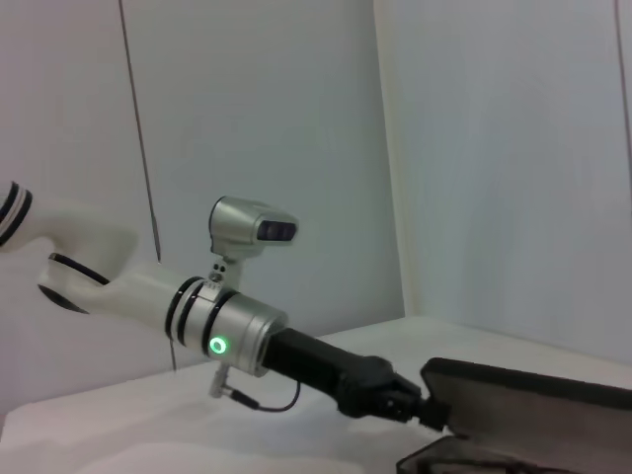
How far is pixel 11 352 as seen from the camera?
2.417 ft

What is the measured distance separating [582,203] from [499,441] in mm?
339

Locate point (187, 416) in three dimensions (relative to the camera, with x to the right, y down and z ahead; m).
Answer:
(-0.147, 0.192, 0.651)

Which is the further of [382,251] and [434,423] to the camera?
[382,251]

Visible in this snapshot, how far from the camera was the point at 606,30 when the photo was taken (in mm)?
596

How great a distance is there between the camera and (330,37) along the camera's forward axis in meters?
0.90

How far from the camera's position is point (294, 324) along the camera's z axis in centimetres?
91.4

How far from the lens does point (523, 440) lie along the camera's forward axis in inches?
16.11

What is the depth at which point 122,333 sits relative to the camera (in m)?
0.80

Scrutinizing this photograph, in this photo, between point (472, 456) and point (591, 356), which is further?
point (591, 356)

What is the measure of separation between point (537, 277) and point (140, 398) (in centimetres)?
50.4

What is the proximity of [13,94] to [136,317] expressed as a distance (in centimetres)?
39.5

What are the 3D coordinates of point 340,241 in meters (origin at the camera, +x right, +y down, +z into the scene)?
(0.028, 0.004, 0.940)

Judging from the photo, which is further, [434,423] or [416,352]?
[416,352]

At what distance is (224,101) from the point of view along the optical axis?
83.2 centimetres

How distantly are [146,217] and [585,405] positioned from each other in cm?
59.7

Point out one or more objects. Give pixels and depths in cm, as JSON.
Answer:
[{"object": "case", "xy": [533, 414], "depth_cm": 39.3}]

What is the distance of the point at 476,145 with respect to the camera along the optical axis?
79.7cm
